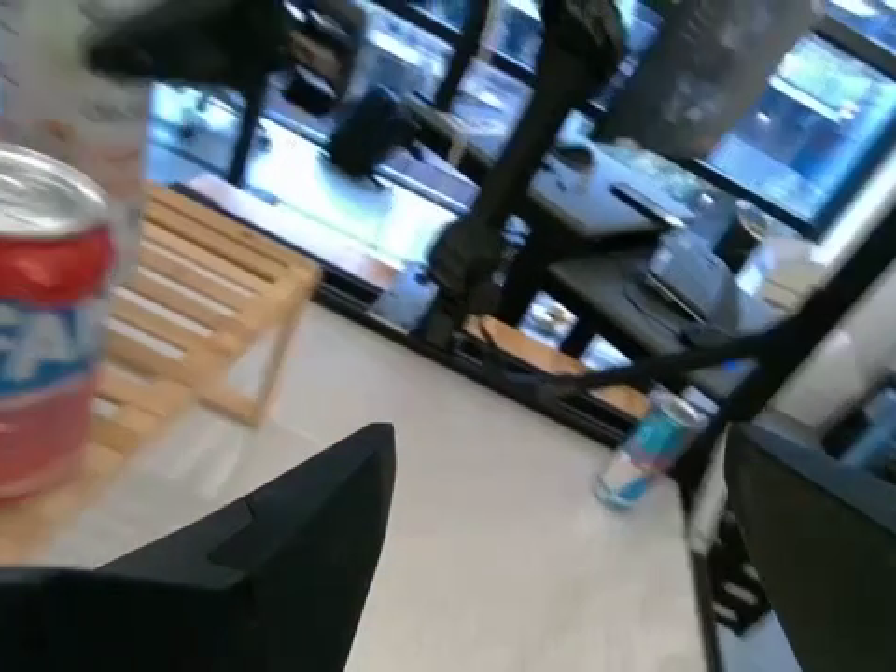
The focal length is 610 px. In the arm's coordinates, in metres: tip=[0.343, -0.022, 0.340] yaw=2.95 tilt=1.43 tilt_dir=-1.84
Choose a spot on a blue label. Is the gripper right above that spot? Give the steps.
Blue label: at (17, 346)
Where the gripper would land: below the picture
Offset right in the picture ≈ -0.133 m
Offset up in the picture ≈ 0.074 m
Picture right, in the arm's axes = (cos(yaw), sin(yaw)) = (cos(2.95), sin(2.95)) = (-0.982, 0.190)
Picture up, in the arm's axes = (-sin(yaw), cos(yaw)) = (-0.190, -0.982)
Move = offset right × picture right + offset up × picture up = -0.133 × (-0.982, 0.190) + 0.074 × (-0.190, -0.982) = (0.117, -0.098) m
New position = tip + move = (0.343, -0.022) + (0.117, -0.098) = (0.460, -0.120) m
Length of the move = √(0.117² + (-0.098)²) = 0.153 m
Lined up (within 0.02 m)? 0.153 ≥ 0.02, so no
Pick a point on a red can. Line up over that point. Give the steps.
Red can: at (4, 234)
Where the gripper would land: below the picture
Offset right in the picture ≈ -0.140 m
Offset up in the picture ≈ 0.076 m
Picture right, in the arm's axes = (cos(yaw), sin(yaw)) = (cos(2.95), sin(2.95)) = (-0.982, 0.190)
Picture up, in the arm's axes = (-sin(yaw), cos(yaw)) = (-0.190, -0.982)
Move = offset right × picture right + offset up × picture up = -0.140 × (-0.982, 0.190) + 0.076 × (-0.190, -0.982) = (0.123, -0.101) m
New position = tip + move = (0.343, -0.022) + (0.123, -0.101) = (0.466, -0.123) m
Length of the move = √(0.123² + (-0.101)²) = 0.159 m
Lined up already (within 0.02 m)? 0.159 ≥ 0.02, so no
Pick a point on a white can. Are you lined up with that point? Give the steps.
White can: at (71, 114)
Where the gripper would land: below the picture
Offset right in the picture ≈ -0.172 m
Offset up in the picture ≈ 0.155 m
Picture right, in the arm's axes = (cos(yaw), sin(yaw)) = (cos(2.95), sin(2.95)) = (-0.982, 0.190)
Picture up, in the arm's axes = (-sin(yaw), cos(yaw)) = (-0.190, -0.982)
Move = offset right × picture right + offset up × picture up = -0.172 × (-0.982, 0.190) + 0.155 × (-0.190, -0.982) = (0.139, -0.185) m
New position = tip + move = (0.343, -0.022) + (0.139, -0.185) = (0.482, -0.207) m
Length of the move = √(0.139² + (-0.185)²) = 0.231 m
Lined up (within 0.02 m)? 0.231 ≥ 0.02, so no
